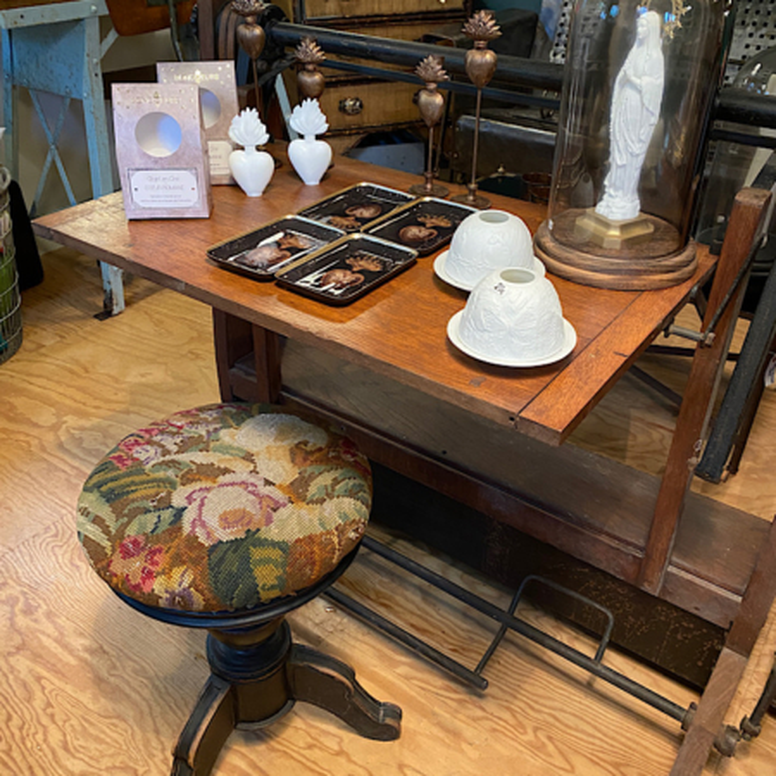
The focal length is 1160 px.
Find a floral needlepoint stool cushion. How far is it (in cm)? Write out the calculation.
Location: (223, 507)
Opposite edges: (81, 531), (371, 487)
Span in the image = √((371 - 81)² + (531 - 487)²) = 293 px
True span ≈ 35.4 cm
Depth = focal length · true span / span in the image = 1160 · 35.4 / 293 = 140.2 cm
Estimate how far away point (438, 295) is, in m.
1.433
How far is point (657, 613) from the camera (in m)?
1.634
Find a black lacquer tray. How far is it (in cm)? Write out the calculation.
Location: (347, 269)
Opposite edges: (280, 285), (416, 252)
Span in the image = √((416 - 280)² + (285 - 252)²) = 140 px
True span ≈ 17.7 cm
Depth = focal length · true span / span in the image = 1160 · 17.7 / 140 = 146.7 cm
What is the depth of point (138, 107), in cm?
153.5
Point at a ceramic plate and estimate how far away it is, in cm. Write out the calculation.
Location: (513, 361)
Opposite edges: (450, 340), (569, 352)
Span in the image = √((569 - 450)² + (352 - 340)²) = 120 px
True span ≈ 13.7 cm
Depth = focal length · true span / span in the image = 1160 · 13.7 / 120 = 132.4 cm
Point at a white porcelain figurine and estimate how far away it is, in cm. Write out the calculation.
Location: (633, 119)
Opposite edges: (614, 219), (652, 11)
Span in the image = √((652 - 614)² + (219 - 11)²) = 211 px
True span ≈ 26.3 cm
Depth = focal length · true span / span in the image = 1160 · 26.3 / 211 = 144.6 cm
